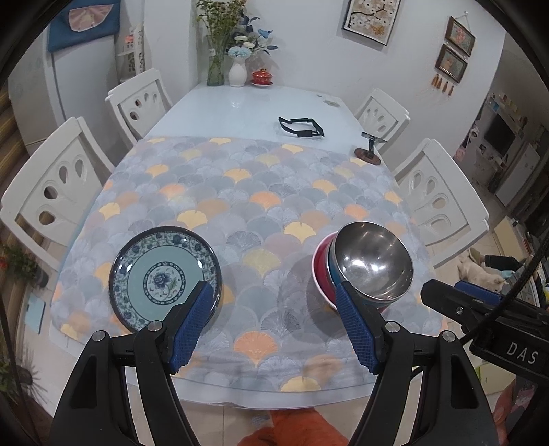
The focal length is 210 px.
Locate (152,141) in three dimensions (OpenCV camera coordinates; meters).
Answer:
(-0.335, -0.246, 0.485)

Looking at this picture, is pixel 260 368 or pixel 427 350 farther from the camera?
pixel 260 368

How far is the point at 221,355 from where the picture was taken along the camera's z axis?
0.23m

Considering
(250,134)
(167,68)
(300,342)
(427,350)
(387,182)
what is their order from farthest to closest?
1. (167,68)
2. (250,134)
3. (387,182)
4. (300,342)
5. (427,350)

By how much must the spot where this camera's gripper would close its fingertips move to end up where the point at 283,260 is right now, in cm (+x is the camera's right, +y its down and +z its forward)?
(1.8, 1.5, 20.3)

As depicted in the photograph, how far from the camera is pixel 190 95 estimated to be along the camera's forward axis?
2.465 ft

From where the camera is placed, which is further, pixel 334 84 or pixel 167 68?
pixel 334 84

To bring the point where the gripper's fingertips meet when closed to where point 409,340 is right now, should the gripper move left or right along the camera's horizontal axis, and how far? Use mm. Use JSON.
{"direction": "right", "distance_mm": 54}

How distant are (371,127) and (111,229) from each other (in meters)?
1.00

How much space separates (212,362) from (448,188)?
0.65 meters

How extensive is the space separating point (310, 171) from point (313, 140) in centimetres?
17.9

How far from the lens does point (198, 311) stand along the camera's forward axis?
9.2 cm

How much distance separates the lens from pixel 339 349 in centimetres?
25.8

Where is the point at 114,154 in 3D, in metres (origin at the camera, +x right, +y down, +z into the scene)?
(-1.008, -0.478, 1.002)

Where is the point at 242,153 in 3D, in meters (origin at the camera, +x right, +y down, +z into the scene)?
(-0.074, -0.186, 0.490)

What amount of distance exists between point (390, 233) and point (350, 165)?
31.9cm

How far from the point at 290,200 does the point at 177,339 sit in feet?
1.21

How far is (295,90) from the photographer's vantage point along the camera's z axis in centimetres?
93.5

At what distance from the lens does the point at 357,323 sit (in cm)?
8.2

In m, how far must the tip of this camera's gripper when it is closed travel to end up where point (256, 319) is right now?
0.17

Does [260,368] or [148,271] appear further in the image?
[148,271]

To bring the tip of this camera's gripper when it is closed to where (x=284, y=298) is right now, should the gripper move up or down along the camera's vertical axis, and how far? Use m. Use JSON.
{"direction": "down", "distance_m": 0.066}

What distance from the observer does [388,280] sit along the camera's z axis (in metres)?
0.25

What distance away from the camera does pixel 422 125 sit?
3.357 ft

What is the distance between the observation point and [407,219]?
43.0 centimetres

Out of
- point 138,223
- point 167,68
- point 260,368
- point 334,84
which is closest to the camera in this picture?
point 260,368

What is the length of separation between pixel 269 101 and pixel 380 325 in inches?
35.94
